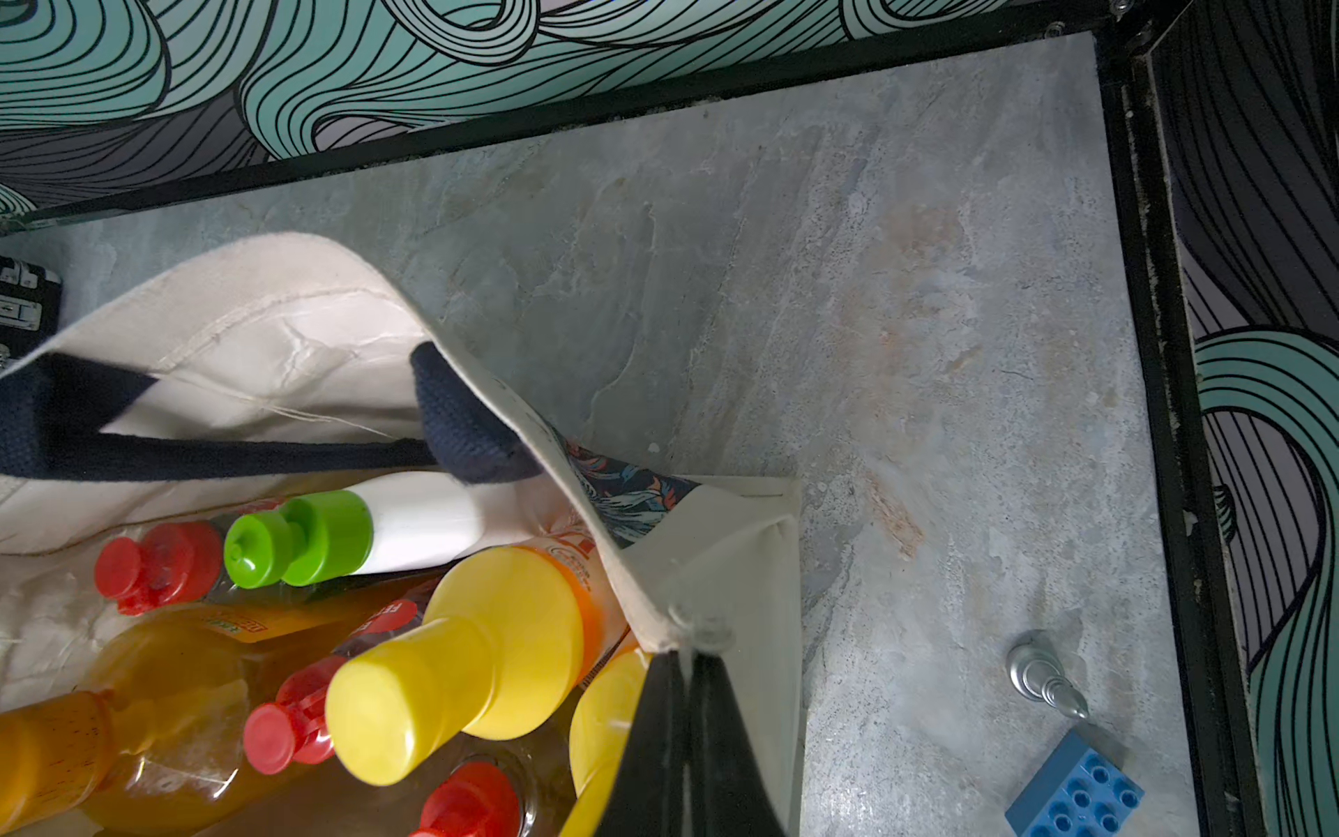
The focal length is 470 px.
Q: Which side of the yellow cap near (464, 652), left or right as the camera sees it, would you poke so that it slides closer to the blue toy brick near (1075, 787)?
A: left
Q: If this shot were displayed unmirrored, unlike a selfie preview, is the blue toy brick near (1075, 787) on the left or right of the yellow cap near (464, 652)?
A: right
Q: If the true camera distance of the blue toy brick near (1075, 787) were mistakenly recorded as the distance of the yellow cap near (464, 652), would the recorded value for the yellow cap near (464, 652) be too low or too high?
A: too high
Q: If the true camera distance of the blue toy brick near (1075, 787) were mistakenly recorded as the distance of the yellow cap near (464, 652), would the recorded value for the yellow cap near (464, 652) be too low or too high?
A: too high
